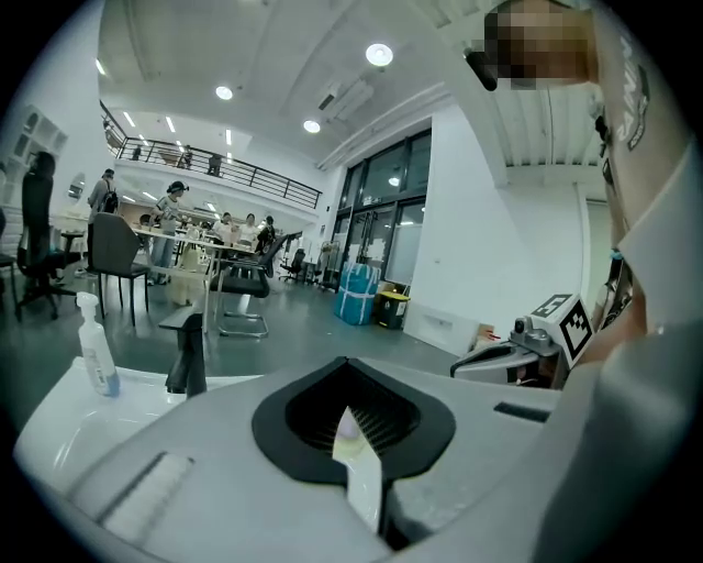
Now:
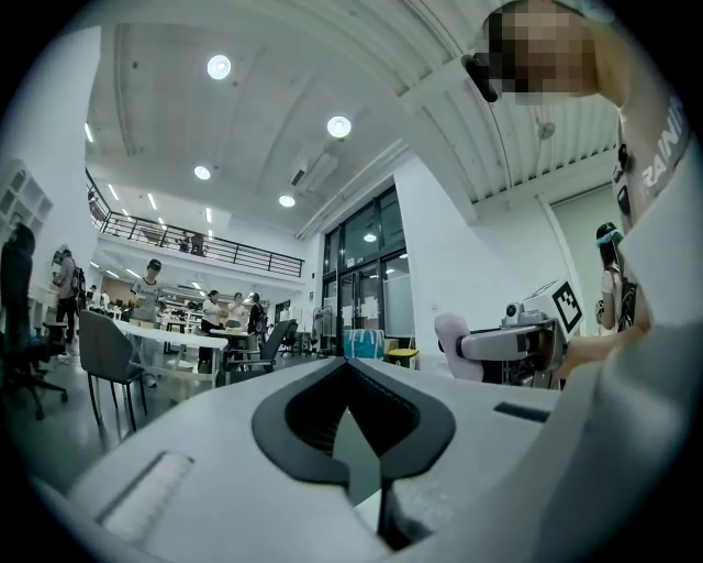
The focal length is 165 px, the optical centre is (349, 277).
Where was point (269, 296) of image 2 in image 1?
[282, 224]
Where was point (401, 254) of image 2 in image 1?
[420, 202]
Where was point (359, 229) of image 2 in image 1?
[385, 169]
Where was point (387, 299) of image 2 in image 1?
[394, 244]
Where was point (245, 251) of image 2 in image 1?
[263, 175]
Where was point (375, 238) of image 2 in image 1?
[398, 181]
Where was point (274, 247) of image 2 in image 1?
[292, 174]
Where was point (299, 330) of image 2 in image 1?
[305, 260]
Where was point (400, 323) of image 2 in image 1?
[401, 270]
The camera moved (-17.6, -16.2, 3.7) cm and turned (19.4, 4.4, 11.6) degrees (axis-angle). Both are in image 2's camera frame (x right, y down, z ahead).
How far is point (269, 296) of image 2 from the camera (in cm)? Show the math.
Match in image 1: (282, 224)
Lens distortion: small
Corrected for the turn = (282, 224) rotated by (-19.4, -4.4, -11.6) degrees = (266, 296)
Parallax in x = 266 − 269 = -3 px, too small to triangulate
Estimated depth ≈ 684.3 cm
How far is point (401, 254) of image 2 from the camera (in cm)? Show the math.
Match in image 1: (420, 202)
Lens distortion: too large to triangulate
Estimated depth ≈ 374.8 cm
